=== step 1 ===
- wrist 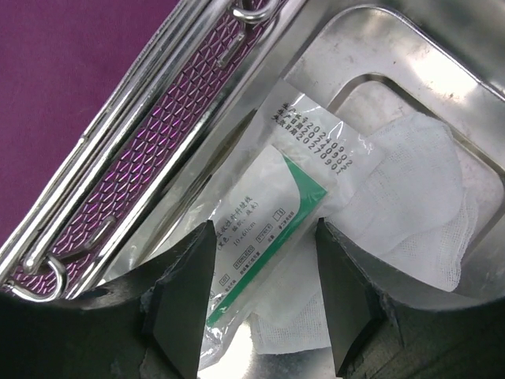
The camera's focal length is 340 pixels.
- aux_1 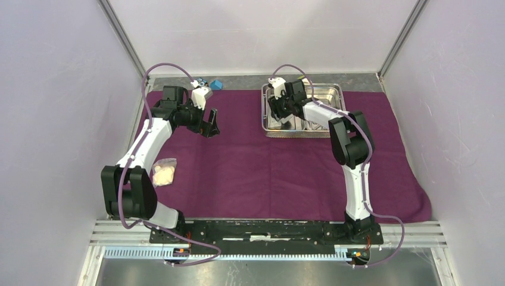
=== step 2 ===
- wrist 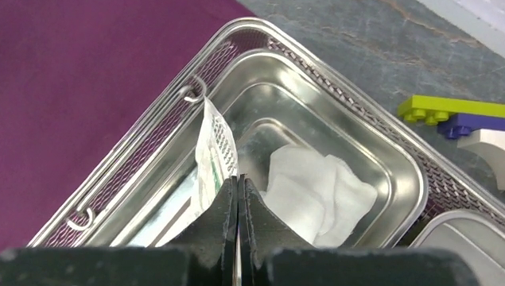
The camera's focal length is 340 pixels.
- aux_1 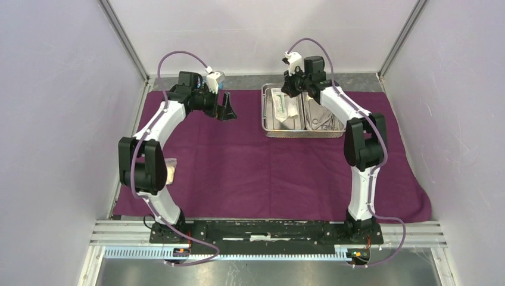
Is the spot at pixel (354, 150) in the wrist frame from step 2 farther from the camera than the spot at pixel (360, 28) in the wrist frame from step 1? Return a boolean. true
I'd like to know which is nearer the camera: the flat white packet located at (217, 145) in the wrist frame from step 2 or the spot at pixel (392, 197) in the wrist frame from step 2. the flat white packet located at (217, 145) in the wrist frame from step 2
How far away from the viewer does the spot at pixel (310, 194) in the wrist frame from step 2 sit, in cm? 25.2cm
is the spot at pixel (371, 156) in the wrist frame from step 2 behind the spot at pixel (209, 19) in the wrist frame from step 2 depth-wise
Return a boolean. false
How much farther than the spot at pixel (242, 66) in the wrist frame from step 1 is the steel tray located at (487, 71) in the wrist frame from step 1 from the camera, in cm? 3.1cm
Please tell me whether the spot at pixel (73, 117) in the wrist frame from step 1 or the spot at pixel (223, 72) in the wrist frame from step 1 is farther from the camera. the spot at pixel (73, 117) in the wrist frame from step 1
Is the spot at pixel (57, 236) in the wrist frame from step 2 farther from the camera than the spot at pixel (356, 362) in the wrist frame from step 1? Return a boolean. true
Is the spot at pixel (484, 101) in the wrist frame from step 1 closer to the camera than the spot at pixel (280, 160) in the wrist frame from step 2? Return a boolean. true
